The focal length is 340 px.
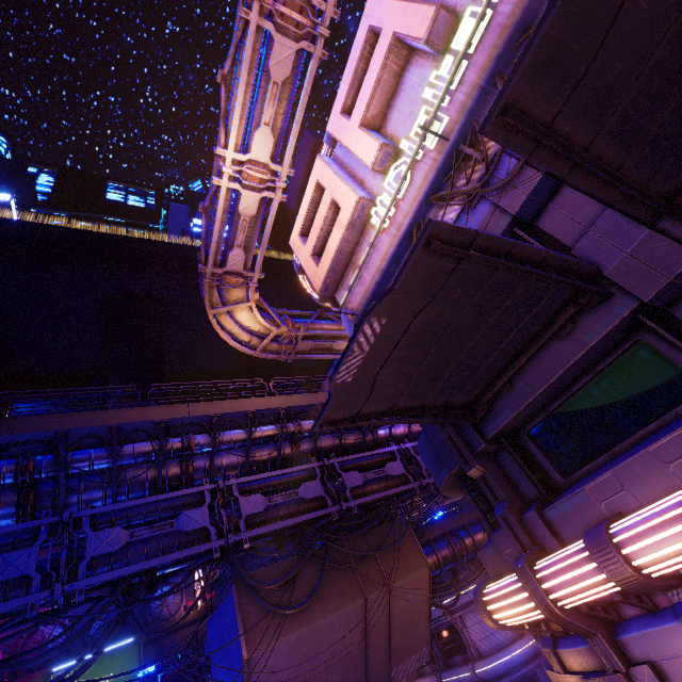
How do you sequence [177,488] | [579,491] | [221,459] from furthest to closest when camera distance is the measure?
[221,459] → [177,488] → [579,491]

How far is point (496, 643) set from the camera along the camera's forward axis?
27.6 m

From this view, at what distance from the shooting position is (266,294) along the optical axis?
2901 inches

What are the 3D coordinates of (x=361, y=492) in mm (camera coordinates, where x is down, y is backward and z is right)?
(7529, -16906, 1030)

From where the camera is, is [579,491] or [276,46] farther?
[276,46]

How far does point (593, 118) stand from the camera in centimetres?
373

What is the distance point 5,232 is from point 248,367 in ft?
147

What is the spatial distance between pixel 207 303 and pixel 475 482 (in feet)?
45.0

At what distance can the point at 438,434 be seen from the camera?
8.79m

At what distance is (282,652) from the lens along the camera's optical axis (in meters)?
13.9

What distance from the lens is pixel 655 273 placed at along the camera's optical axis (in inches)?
209

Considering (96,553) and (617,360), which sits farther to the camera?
(96,553)

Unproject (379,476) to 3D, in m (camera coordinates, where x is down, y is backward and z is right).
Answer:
(7.02, -17.61, 2.01)

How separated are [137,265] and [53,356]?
24.2 meters

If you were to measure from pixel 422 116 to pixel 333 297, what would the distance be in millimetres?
8255

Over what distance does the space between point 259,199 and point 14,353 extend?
7177cm

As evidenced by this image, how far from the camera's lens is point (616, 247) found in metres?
5.75

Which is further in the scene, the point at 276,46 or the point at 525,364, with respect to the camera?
the point at 276,46

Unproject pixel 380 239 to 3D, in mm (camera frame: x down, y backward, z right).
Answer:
(-2851, -9555, 1120)

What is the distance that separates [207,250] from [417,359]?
41.6 feet

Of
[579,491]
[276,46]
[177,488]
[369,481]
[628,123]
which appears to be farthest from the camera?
[369,481]

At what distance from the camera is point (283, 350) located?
2161 centimetres

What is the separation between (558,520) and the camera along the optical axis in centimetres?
659
